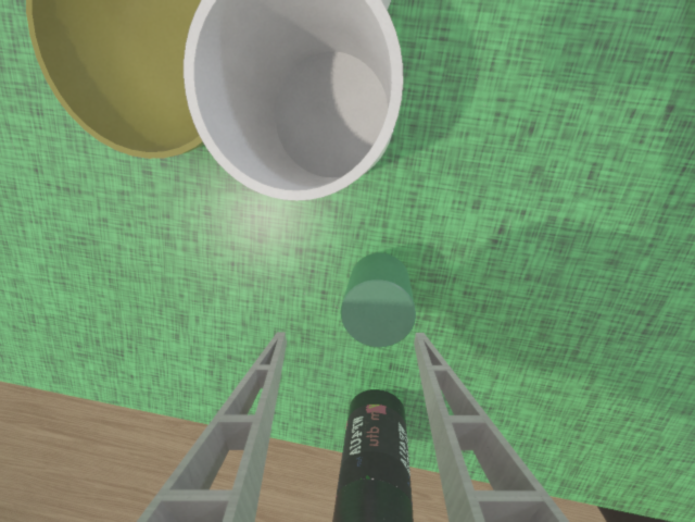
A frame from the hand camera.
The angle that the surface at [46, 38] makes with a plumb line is 8 degrees.
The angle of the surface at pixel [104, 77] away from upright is 46 degrees.
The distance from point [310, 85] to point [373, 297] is 11.7 cm.
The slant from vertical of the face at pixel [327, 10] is 0 degrees.
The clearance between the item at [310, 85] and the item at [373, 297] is 4.6 cm.
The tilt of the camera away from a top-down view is 19 degrees.
